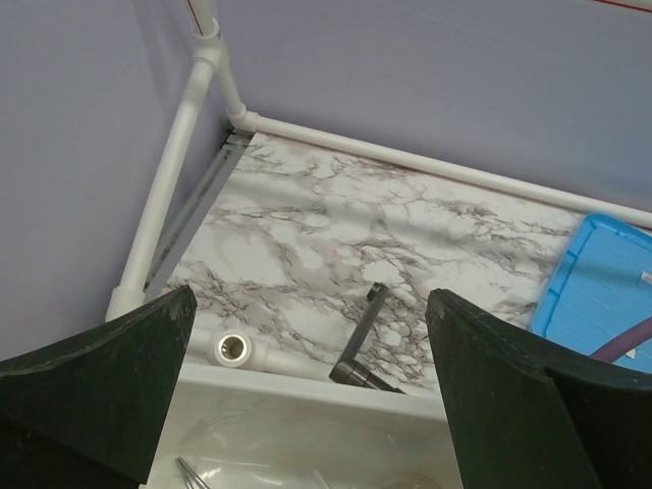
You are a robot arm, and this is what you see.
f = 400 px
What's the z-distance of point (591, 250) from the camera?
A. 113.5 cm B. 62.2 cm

B

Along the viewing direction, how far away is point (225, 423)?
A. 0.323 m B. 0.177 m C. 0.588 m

A

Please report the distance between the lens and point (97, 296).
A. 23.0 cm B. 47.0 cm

B

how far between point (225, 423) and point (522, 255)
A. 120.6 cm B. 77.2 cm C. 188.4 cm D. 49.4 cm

D

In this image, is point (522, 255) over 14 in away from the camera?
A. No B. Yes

B

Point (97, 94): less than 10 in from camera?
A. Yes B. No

B

